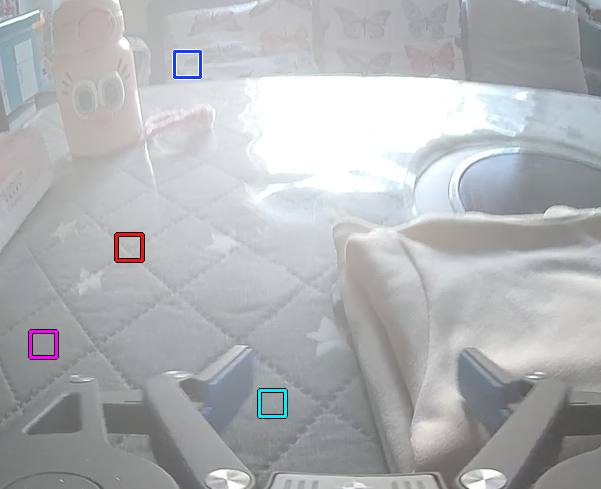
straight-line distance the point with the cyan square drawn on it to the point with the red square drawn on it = 15.1 cm
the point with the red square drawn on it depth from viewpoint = 27.4 cm
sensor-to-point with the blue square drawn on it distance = 154.5 cm
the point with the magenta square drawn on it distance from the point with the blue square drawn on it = 155.4 cm
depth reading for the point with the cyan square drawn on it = 18.1 cm
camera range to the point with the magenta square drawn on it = 20.6 cm
